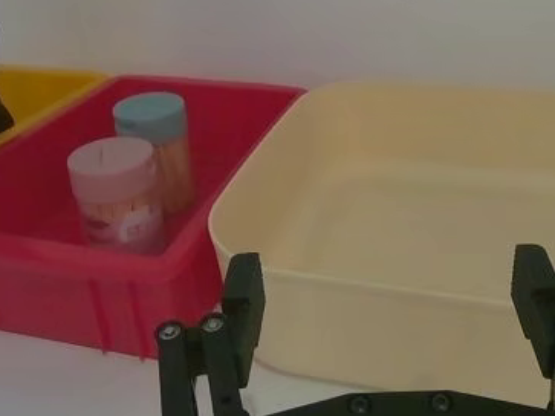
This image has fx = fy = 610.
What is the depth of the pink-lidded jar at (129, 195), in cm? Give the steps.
Physical size ≈ 4.5 cm
Edge pixels: (79, 201), (158, 192)
Size in pixels = sqrt((158 - 79)^2 + (201 - 192)^2) = 80 px
Distance = focal length * physical size / size in pixels = 610 * 4.5 / 80 = 34.3 cm
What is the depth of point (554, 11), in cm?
48.5
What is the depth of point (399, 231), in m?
0.436
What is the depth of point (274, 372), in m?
0.318
